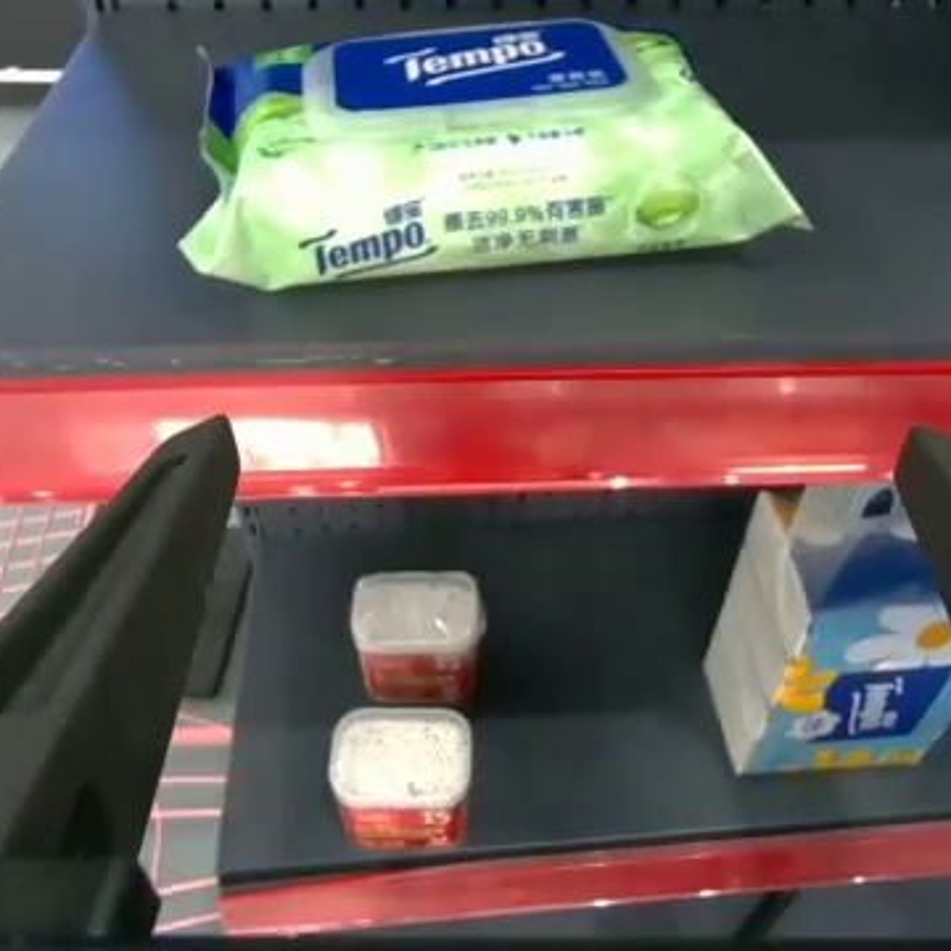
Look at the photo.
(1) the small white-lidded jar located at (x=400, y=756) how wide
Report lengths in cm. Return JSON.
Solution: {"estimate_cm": 8.3}
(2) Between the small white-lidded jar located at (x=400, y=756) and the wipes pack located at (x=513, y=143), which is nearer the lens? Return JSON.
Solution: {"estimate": "wipes pack"}
